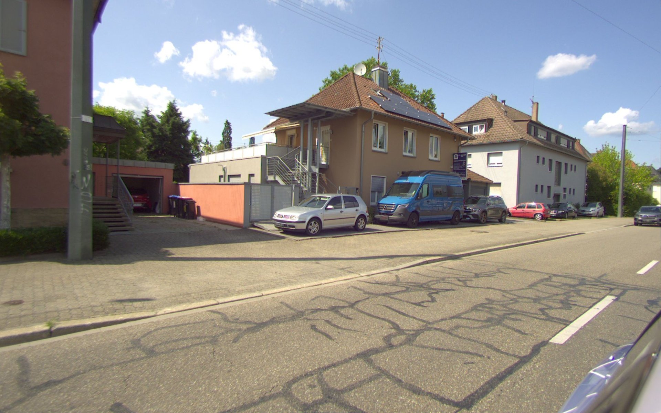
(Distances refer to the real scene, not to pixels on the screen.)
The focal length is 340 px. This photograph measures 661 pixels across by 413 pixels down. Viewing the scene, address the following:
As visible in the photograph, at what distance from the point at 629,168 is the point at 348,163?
46186 mm

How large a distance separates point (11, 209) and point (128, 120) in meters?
18.0

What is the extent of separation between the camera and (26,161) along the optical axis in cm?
917

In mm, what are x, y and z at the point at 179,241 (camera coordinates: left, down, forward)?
(4269, 1085, 9966)

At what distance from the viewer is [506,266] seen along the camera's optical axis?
8162mm

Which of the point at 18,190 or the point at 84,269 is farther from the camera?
the point at 18,190

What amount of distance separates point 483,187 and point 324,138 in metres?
16.0

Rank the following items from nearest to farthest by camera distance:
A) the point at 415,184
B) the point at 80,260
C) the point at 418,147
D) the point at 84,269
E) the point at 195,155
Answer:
the point at 84,269, the point at 80,260, the point at 415,184, the point at 418,147, the point at 195,155

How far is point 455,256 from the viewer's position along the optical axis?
929cm

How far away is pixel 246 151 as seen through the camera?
20439mm

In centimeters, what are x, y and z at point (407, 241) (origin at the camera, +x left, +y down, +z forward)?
(-270, 125, 1140)

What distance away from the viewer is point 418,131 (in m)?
20.8

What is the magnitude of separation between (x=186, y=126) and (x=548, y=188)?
4822cm

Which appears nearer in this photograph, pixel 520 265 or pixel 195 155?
pixel 520 265

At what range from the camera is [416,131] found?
67.9 feet

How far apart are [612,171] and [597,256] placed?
4604 centimetres

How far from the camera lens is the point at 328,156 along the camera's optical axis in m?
19.4

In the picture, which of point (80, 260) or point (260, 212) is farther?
point (260, 212)

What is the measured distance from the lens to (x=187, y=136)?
61379mm

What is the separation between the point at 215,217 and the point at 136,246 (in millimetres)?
6764

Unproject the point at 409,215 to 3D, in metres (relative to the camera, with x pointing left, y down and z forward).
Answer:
(-3.79, 0.58, 15.58)

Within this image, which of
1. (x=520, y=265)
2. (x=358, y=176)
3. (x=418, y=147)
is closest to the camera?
(x=520, y=265)

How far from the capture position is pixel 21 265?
6215mm
